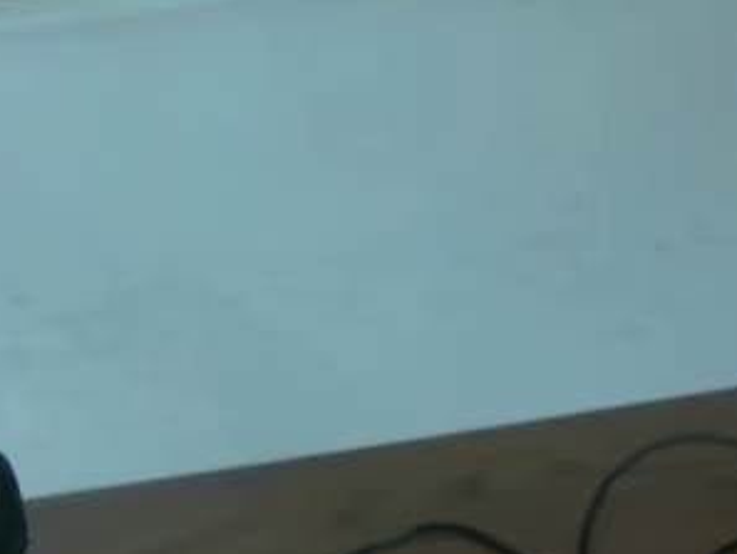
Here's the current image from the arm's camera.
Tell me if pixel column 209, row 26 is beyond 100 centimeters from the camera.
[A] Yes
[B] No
[B] No
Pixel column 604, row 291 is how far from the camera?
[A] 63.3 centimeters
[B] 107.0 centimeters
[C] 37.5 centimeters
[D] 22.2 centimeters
[A] 63.3 centimeters
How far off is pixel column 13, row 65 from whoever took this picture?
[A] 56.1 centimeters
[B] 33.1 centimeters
[A] 56.1 centimeters
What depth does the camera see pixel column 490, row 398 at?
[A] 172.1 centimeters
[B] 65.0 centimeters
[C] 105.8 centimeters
[B] 65.0 centimeters
